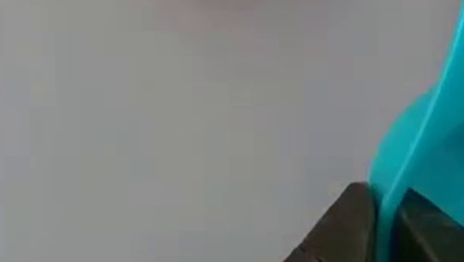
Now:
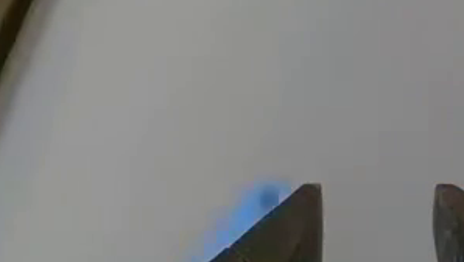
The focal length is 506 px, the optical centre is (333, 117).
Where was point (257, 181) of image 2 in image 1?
out of view
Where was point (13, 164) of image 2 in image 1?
out of view
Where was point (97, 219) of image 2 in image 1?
out of view
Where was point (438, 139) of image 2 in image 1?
out of view
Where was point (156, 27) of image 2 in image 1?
out of view
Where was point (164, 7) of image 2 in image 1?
out of view
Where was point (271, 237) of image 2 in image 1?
on the gripper
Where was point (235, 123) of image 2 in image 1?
out of view
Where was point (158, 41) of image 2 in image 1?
out of view
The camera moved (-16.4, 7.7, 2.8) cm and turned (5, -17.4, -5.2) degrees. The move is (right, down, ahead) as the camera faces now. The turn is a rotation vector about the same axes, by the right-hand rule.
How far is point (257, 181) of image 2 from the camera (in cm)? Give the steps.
In image 1: out of view, so can't triangulate
Depth: about 27.3 cm
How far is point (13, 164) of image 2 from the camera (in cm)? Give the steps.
In image 1: out of view, so can't triangulate
Depth: about 30.5 cm
